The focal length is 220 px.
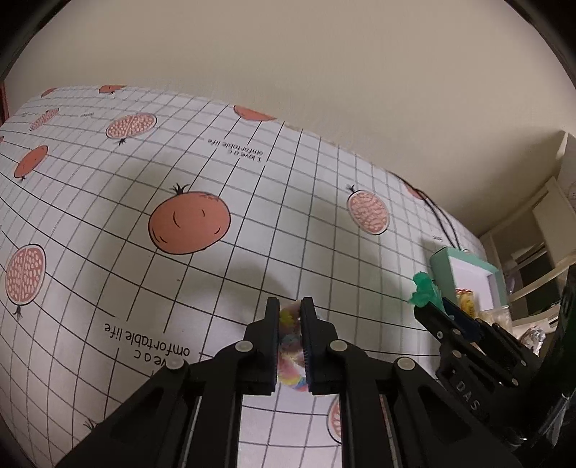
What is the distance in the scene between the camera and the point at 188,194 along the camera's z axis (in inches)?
7.16

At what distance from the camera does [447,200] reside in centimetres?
40.6

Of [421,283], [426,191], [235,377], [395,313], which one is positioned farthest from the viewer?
[426,191]

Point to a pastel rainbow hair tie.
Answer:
(289,325)

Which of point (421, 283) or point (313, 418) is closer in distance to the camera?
point (313, 418)

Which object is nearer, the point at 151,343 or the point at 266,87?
the point at 151,343

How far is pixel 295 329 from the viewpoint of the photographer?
11.4 centimetres

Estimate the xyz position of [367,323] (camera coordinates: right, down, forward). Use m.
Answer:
(0.072, 0.068, 0.182)

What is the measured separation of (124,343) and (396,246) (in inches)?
11.24

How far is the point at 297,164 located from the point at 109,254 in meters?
0.22

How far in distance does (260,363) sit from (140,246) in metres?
0.14

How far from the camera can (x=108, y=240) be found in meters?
0.14

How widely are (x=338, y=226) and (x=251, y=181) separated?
0.327 ft

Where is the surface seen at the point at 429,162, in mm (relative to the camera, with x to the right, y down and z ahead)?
(283, -170, 349)

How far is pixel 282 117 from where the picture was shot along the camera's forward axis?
1.123ft

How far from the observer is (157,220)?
6.33 inches

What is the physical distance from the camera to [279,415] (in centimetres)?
12.4

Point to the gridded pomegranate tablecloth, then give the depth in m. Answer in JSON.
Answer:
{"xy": [251, 222], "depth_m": 0.191}

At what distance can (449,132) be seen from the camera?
28.3 cm
